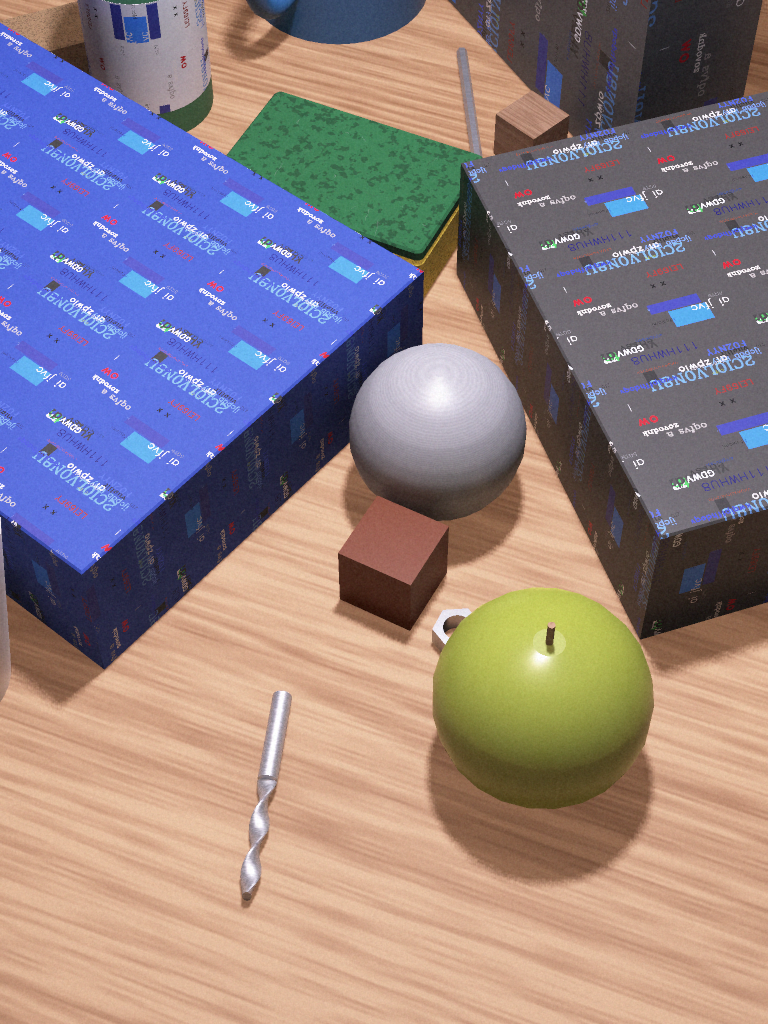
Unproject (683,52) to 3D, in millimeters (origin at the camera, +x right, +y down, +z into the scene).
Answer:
(125, -192, 753)

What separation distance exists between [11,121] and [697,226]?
282 mm

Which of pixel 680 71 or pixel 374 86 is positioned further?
pixel 374 86

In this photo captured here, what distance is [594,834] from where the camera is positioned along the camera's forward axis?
0.614m

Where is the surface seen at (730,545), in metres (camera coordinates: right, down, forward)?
(0.121, 0.012, 0.629)

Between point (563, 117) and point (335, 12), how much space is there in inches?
5.11

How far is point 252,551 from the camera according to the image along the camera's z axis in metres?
0.686

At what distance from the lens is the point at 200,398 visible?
2.134 feet

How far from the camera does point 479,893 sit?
1.973 ft

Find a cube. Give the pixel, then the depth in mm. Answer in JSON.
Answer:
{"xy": [529, 124], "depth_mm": 796}

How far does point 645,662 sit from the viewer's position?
597 millimetres

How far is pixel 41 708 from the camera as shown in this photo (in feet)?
2.115

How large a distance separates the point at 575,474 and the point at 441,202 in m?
0.144

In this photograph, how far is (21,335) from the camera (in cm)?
66.9

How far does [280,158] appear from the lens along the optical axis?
30.36 inches

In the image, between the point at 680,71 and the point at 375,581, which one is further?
the point at 680,71

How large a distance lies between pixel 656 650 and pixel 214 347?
19.7cm

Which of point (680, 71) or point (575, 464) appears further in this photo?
point (680, 71)
